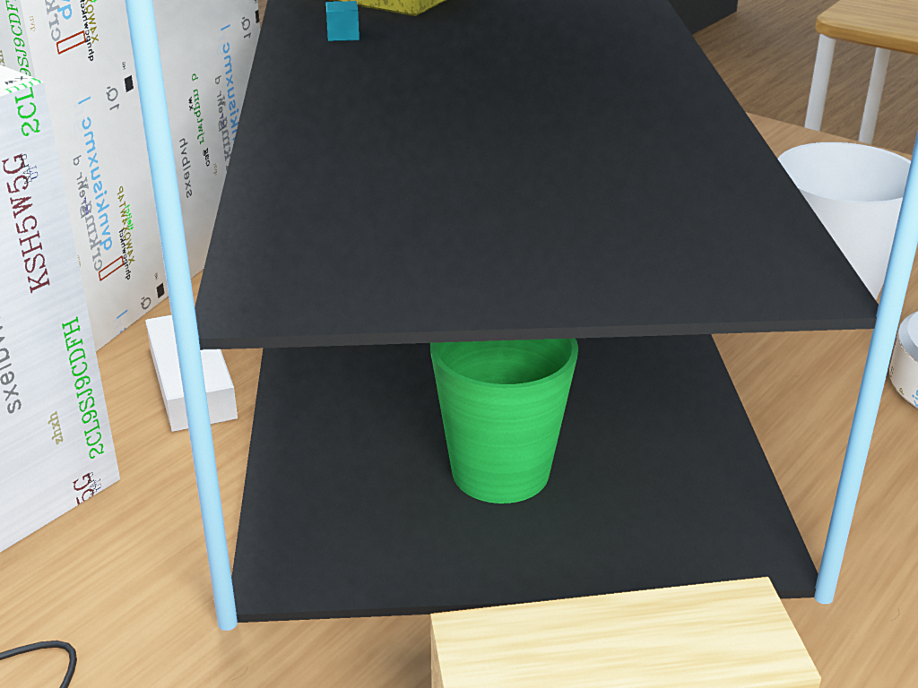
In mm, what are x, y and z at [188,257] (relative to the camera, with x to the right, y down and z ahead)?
(-176, -56, 779)

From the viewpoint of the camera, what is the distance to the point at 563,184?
1.849ft

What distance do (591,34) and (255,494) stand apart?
0.358 m

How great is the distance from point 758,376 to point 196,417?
358 millimetres

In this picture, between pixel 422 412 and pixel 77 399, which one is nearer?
pixel 77 399

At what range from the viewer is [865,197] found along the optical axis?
0.778m

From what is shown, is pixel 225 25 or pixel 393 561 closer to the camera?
pixel 393 561

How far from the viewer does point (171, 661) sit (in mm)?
512

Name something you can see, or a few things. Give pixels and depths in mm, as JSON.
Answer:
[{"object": "cup", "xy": [503, 417], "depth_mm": 553}]

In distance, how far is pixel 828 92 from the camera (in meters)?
3.041

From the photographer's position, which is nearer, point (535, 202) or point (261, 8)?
point (535, 202)

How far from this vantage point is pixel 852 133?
282.3 cm

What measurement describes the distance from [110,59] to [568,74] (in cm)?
25.7

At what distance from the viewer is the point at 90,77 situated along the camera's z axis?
2.145 ft

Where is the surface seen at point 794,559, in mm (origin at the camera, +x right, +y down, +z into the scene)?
(156, 100, 558)

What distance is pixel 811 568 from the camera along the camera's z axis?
55.3cm

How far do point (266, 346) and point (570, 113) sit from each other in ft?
0.847

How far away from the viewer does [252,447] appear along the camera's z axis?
0.629m
